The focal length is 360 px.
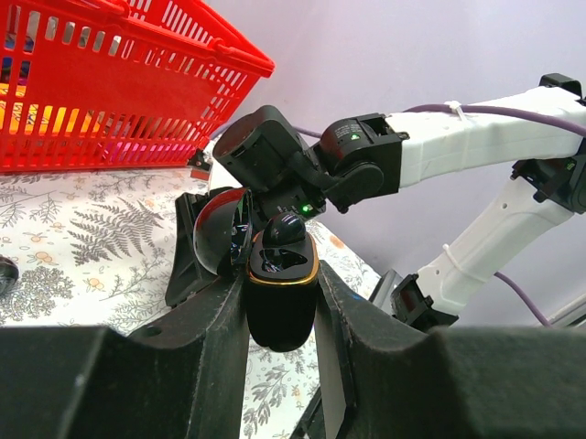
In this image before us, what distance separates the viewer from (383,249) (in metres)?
0.838

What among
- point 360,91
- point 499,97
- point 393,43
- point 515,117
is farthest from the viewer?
point 360,91

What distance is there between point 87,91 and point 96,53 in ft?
0.164

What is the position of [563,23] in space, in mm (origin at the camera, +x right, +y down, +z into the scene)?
(462, -332, 592)

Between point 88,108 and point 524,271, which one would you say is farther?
point 524,271

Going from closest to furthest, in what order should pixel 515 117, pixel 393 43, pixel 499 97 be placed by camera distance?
pixel 515 117 < pixel 499 97 < pixel 393 43

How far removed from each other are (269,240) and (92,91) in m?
0.391

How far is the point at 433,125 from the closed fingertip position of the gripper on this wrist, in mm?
260

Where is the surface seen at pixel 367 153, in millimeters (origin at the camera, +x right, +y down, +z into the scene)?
(73, -62, 320)

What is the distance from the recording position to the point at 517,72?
2.087 feet

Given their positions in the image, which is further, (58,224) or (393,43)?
(393,43)

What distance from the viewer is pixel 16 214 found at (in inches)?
15.75

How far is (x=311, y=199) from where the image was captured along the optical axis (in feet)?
1.153

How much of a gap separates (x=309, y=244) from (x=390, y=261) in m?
0.751

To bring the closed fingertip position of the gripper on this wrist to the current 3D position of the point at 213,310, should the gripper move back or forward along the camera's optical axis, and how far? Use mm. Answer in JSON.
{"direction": "back", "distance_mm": 59}

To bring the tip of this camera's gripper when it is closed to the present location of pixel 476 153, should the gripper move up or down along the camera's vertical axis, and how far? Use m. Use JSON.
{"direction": "up", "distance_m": 0.086}

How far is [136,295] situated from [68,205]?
0.508 feet

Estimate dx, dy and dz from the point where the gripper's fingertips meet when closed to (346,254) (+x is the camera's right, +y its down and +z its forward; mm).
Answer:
(133, 51, 631)

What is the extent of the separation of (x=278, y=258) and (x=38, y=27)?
35.5 cm

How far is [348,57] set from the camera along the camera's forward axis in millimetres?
755

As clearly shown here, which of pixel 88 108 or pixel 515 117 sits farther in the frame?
pixel 88 108

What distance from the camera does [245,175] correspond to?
325mm

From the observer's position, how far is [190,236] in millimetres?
388

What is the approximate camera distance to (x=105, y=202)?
1.616 ft

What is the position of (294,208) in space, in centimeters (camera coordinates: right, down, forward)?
(0.8, -1.4, 35.3)

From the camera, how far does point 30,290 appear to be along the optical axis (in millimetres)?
347

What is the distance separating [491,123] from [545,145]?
6.8 centimetres
